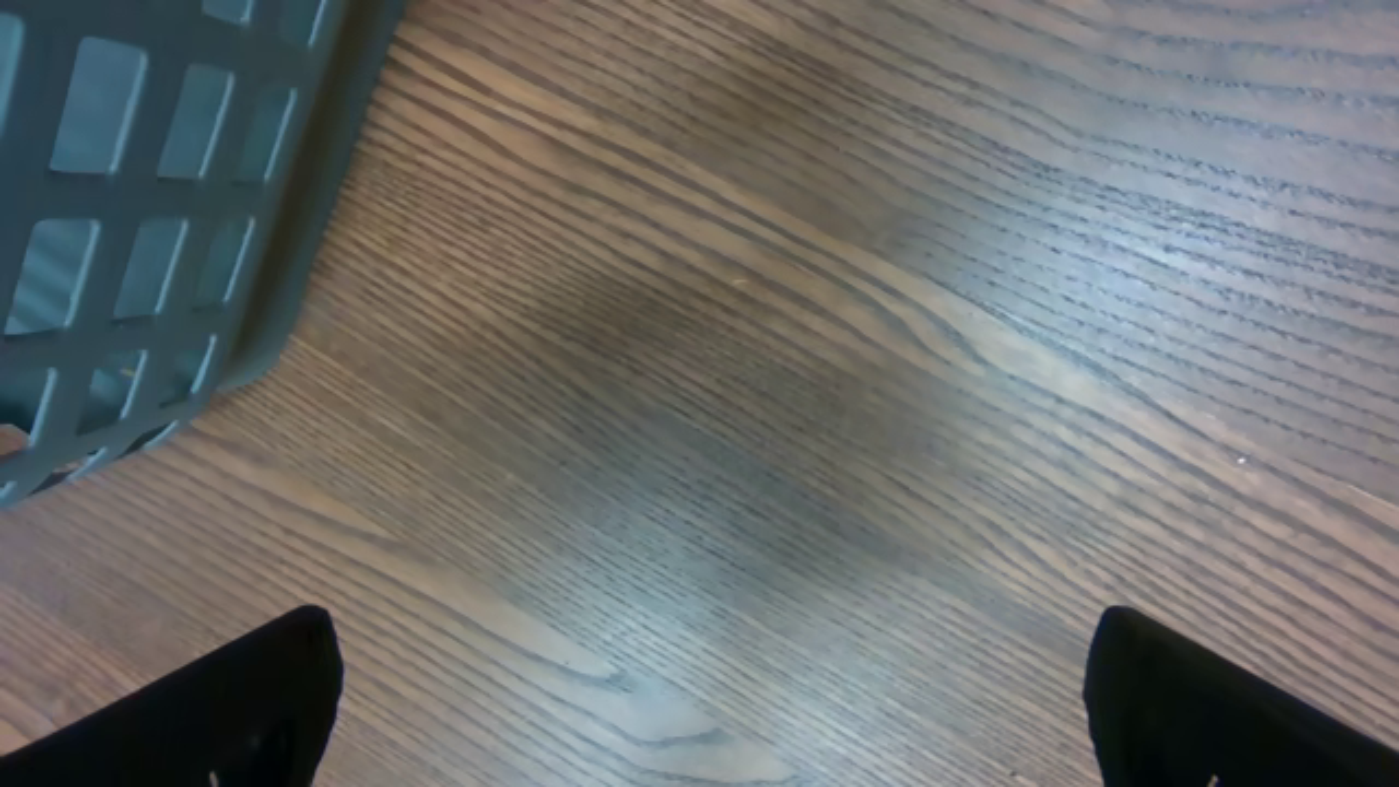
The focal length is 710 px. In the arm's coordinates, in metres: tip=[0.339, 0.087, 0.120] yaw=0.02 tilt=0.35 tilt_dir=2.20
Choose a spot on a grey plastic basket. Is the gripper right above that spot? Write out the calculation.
Grey plastic basket: pixel (186, 162)
Spot straight below the gripper: (785, 436)
Gap right in the image ≈ -0.135 m
Gap up in the image ≈ 0.073 m
Image right, in the arm's axes = (cos(yaw), sin(yaw)) = (cos(0.02), sin(0.02)) = (1.000, 0.020)
Image up, in the arm's axes = (-sin(yaw), cos(yaw)) = (-0.020, 1.000)
Move = gap right · image right + gap up · image up = -0.135 · (1.000, 0.020) + 0.073 · (-0.020, 1.000) = (-0.136, 0.070) m
Target = tip + move = (0.339, 0.087) + (-0.136, 0.070) = (0.203, 0.157) m
Distance to move = √((-0.136)² + 0.070²) = 0.153 m
Lined up (within 0.02 m)? 0.153 ≥ 0.02, so no
